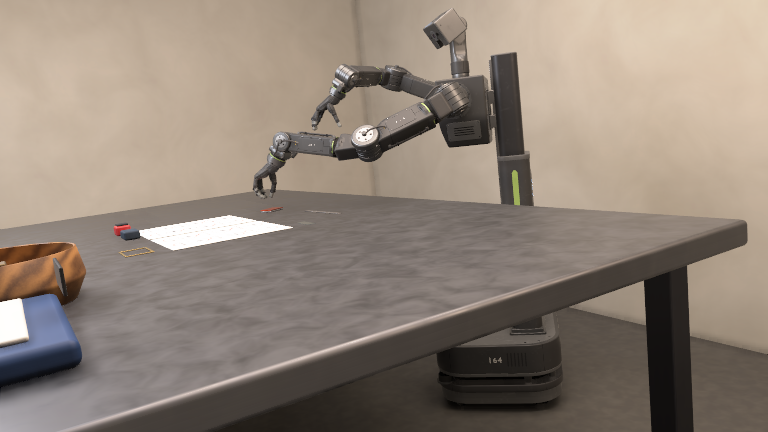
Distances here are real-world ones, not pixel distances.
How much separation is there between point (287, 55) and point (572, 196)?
7.272 ft

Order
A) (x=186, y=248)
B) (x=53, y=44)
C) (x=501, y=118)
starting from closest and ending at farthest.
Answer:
1. (x=186, y=248)
2. (x=501, y=118)
3. (x=53, y=44)

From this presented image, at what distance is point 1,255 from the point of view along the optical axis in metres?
1.190

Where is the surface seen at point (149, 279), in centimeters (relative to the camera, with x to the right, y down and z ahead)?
(-45.4, 12.3, 119.2)

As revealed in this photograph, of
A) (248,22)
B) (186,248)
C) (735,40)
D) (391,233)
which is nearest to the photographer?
(391,233)

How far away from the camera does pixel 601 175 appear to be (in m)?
2.898

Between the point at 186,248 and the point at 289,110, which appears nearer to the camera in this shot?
the point at 186,248

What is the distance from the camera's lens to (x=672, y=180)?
259.6 centimetres

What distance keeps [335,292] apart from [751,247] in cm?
205.9

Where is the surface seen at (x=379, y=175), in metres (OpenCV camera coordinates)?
(-0.034, -0.302, 4.584)

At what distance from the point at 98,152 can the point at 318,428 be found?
2344 mm

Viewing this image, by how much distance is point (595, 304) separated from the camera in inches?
120.30

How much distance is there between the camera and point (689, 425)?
1243mm

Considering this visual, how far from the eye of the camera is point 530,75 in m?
3.168

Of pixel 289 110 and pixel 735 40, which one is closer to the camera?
pixel 735 40

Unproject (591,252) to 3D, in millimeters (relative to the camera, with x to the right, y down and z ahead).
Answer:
(344, 60, 1019)

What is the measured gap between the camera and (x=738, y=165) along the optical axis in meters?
2.355

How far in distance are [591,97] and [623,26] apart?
0.344 meters

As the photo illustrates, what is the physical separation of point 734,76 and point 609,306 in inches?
47.07

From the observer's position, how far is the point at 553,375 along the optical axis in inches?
84.23

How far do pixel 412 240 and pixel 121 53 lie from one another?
9.990 ft

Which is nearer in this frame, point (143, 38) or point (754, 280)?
point (754, 280)

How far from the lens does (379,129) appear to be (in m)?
1.973
